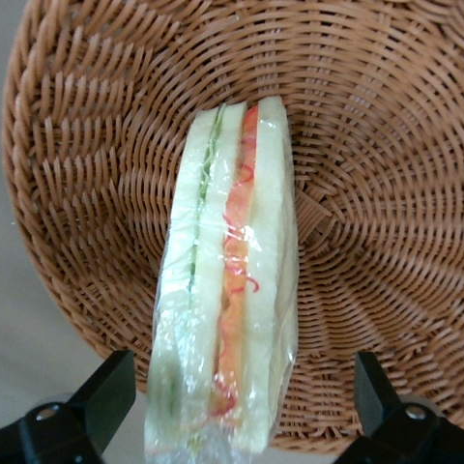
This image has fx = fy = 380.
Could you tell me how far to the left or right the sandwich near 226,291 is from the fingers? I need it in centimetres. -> 0.7 centimeters left
